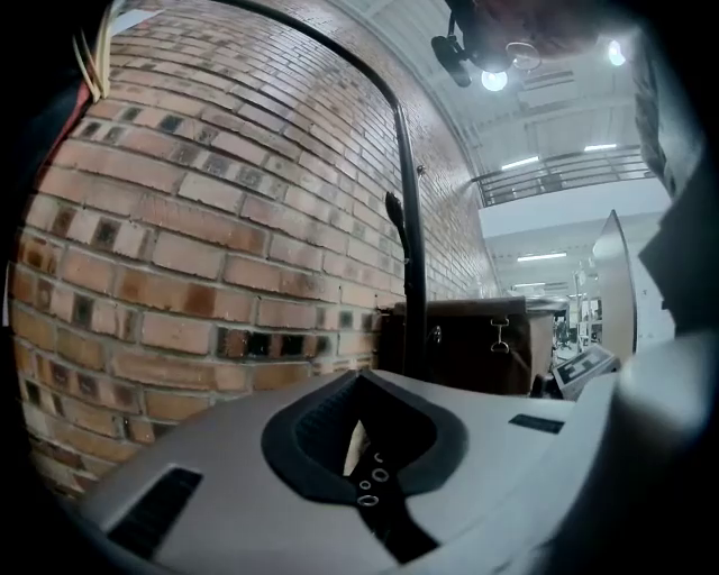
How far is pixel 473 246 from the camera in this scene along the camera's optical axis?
5.893 ft

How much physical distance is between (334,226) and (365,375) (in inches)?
14.76

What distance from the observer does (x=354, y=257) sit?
1.455 feet

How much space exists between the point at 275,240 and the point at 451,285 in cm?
102.3

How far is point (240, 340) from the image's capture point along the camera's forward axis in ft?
0.814

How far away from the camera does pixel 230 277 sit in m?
0.245

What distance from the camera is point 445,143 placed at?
169.1 cm

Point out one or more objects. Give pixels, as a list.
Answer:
- dark strap [376,500]

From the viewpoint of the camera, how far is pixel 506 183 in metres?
2.848

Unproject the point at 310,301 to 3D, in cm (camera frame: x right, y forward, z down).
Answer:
(-10.8, 34.8, 3.1)

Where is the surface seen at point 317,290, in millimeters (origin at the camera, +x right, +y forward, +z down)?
(-96, 361, 8)

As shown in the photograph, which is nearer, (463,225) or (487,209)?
(463,225)

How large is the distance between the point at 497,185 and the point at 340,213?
180.72 inches

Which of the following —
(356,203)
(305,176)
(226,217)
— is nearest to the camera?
(226,217)

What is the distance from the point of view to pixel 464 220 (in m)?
1.588

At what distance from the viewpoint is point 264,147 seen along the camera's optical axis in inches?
11.08

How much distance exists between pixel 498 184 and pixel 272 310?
16.019 feet

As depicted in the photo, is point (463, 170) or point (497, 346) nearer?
point (497, 346)
